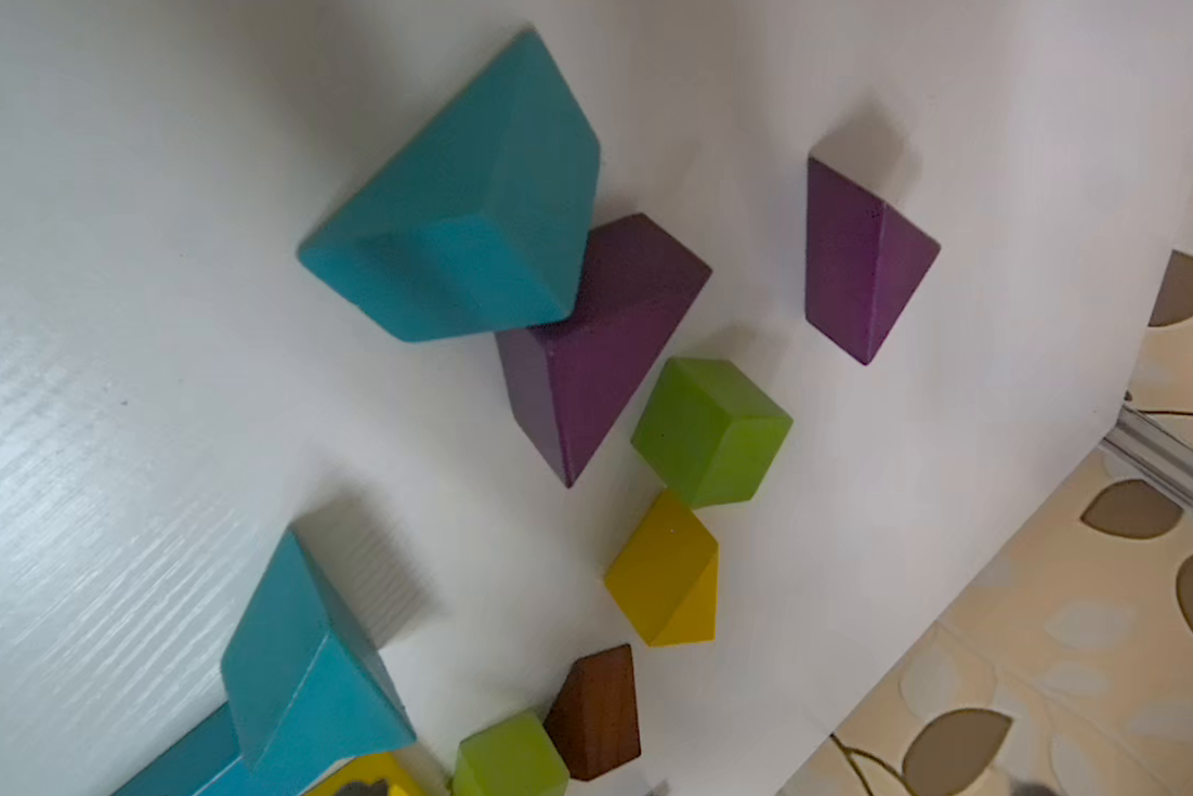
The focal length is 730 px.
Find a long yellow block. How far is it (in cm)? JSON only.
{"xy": [666, 569], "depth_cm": 24.2}
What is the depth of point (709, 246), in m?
0.196
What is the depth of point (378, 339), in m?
0.149
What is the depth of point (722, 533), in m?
0.294
